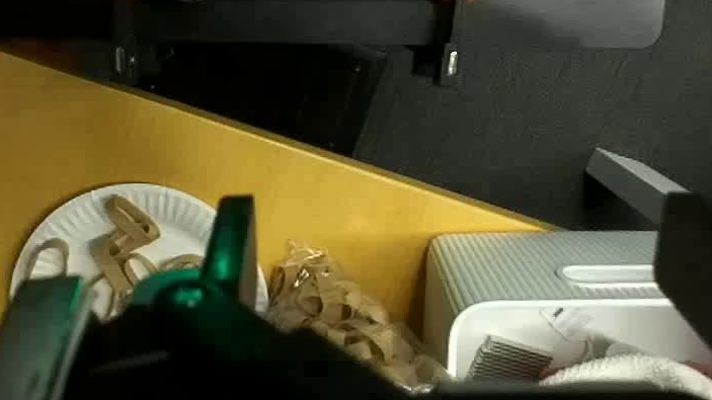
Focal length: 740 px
[request] How much farther off is the point at (588, 273) than the point at (172, 302)?
A: 32.4 in
B: 101.5 in
C: 18.3 in
D: 57.3 in
[reply] C
[request] how far away is the point at (482, 17) from the camera in this shot
A: 11.0 in
B: 24.2 in
[reply] B
[request] What is the distance between the camera and the point at (290, 203)?
A: 25.5 in
B: 13.3 in
[reply] A
[request] does the camera sit more than 50 in from the point at (364, 168)
A: Yes
B: No
[reply] B
[request] Give the depth of the point at (379, 327) relative to the camera.
A: 48.5 in
B: 105.3 in
C: 22.3 in
D: 10.3 in
[reply] C
